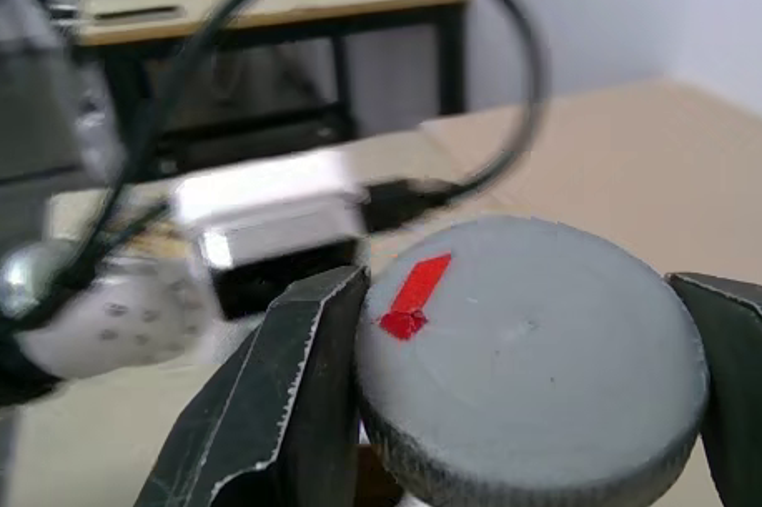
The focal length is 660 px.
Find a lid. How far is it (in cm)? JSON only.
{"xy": [529, 394], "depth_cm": 7.9}
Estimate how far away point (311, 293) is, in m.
0.083
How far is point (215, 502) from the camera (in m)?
0.058
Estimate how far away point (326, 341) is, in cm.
7.7
